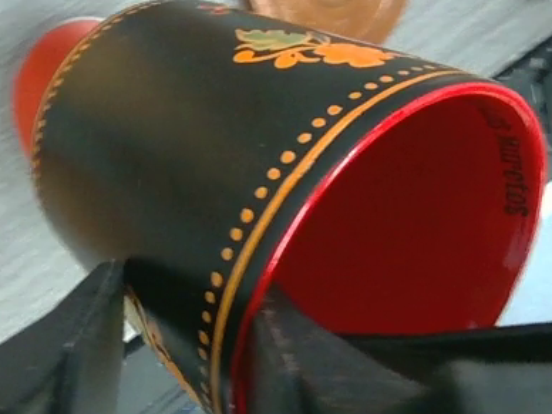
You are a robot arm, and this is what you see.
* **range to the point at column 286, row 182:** 0.113 m
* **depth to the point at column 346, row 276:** 0.204 m
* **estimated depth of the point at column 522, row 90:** 0.459 m
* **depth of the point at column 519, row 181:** 0.167 m
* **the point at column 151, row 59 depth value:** 0.150 m
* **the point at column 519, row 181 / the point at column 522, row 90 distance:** 0.322 m
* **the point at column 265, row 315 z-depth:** 0.106 m
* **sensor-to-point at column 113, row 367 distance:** 0.116 m
